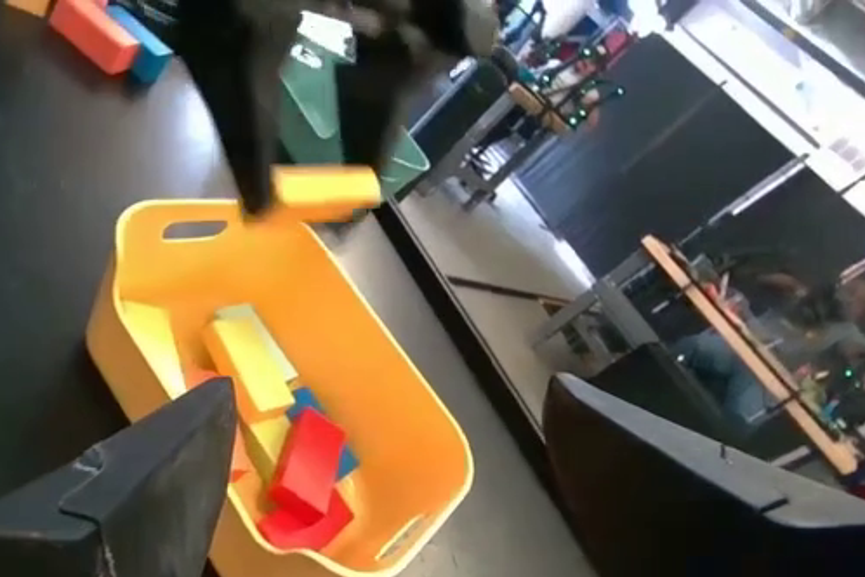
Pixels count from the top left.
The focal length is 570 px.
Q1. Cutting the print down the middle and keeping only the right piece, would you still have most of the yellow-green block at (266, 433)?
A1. no

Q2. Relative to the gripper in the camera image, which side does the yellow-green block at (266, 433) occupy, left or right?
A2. left

